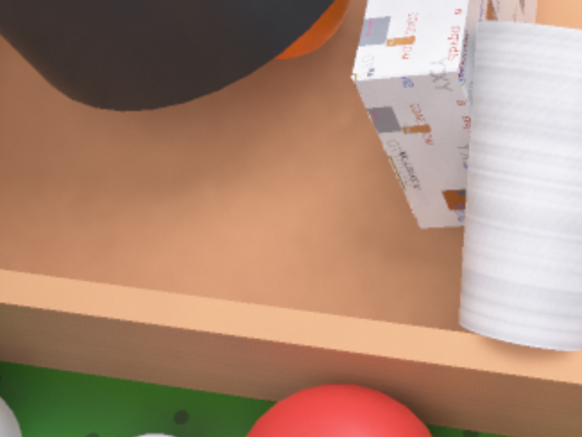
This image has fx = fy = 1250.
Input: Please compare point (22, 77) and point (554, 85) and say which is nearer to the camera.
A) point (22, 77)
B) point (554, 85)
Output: B
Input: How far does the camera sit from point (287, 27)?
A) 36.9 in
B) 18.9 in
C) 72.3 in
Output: B
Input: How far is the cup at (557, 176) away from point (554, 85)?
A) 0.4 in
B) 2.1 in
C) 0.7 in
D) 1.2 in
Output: D
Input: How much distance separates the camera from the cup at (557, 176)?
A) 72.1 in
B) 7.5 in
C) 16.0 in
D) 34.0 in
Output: C
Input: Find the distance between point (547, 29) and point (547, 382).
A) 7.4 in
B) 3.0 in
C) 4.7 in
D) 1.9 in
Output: C
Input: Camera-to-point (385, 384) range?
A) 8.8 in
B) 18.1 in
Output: B
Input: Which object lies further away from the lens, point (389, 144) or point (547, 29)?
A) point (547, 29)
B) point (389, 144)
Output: B
